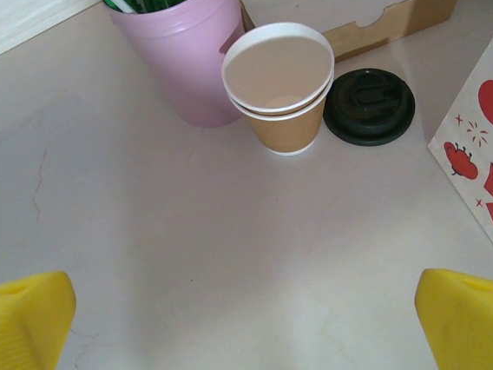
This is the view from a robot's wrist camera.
> How far forward along the approach axis does the unlidded tan cup sit relative to the gripper's fingertips? In metres, please.
0.212 m
> How far forward along the approach axis does the loose black lid sit relative to the gripper's fingertips? In metres, please.
0.250 m
> Check whether the end effector's approach axis comes within 0.02 m of the unlidded tan cup. Yes or no?
no
> How far do the fingertips need to slide left or right to match up with the loose black lid? In metres, please.
right 0.123 m
